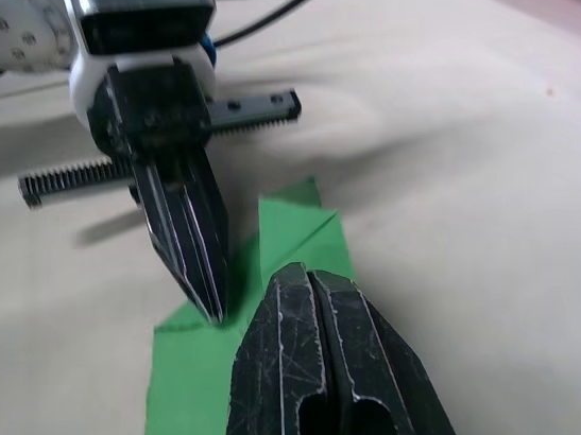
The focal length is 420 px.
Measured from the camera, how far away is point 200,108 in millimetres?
154

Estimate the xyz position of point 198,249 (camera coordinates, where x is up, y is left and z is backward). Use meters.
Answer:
(-0.012, 0.033, -0.147)

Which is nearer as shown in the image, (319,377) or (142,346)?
(319,377)

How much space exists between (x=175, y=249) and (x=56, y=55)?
0.12 m

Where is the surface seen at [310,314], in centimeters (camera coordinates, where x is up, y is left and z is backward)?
(-1.7, -0.3, -7.1)

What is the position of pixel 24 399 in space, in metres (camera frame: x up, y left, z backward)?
(-0.059, 0.086, -0.130)

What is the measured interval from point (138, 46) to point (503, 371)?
15.6cm

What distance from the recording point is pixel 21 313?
15.3 centimetres

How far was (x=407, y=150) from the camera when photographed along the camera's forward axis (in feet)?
0.68

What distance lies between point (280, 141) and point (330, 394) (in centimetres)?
16.9

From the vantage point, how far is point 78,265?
0.552 feet

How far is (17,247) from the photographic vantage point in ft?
0.58

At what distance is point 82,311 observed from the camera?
152 millimetres

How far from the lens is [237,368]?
0.218 feet

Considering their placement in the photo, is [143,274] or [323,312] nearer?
[323,312]

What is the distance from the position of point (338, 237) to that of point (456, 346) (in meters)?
0.05

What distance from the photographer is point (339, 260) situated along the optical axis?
142 mm

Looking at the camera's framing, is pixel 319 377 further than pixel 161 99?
No

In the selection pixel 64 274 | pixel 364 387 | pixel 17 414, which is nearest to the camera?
pixel 364 387

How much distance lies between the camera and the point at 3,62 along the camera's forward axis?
195 millimetres

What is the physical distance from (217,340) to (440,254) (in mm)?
90

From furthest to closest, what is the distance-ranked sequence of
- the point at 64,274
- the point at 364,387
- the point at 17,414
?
1. the point at 64,274
2. the point at 17,414
3. the point at 364,387

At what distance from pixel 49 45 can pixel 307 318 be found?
0.19 metres
